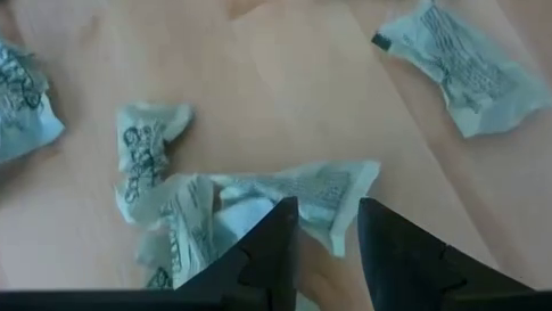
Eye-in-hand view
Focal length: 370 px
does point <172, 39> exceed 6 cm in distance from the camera yes
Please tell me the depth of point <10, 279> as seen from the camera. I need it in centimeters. Its depth is about 16 cm.
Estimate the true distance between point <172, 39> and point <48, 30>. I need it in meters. I get 0.06 m.
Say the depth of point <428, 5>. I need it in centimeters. Estimated at 12 cm.
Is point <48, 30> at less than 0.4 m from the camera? yes
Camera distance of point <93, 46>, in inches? Somewhere near 6 in.
